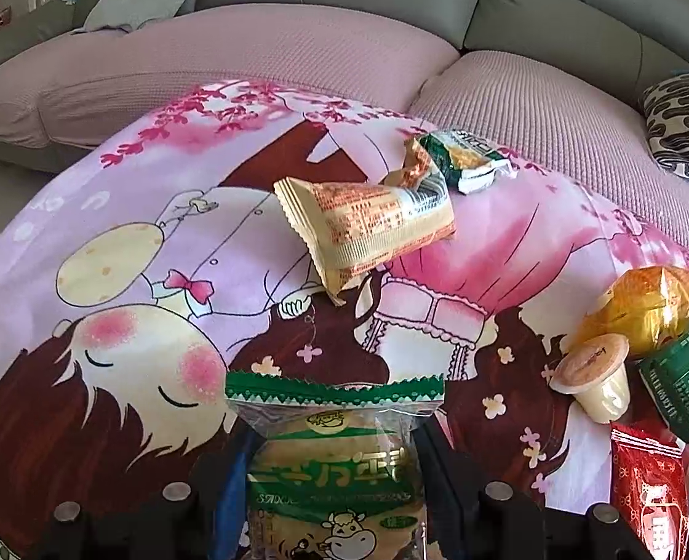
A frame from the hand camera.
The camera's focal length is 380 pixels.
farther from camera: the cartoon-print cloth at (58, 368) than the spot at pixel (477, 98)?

No

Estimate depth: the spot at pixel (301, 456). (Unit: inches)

Approximately 3.6 in.

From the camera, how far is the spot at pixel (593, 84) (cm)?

Looks like 64.3 cm.

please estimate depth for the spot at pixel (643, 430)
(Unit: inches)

The camera is 5.8 in from the spot at pixel (643, 430).

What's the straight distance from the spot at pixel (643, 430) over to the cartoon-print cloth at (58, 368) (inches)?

My estimate is 12.2 in.

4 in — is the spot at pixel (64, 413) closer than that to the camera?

No

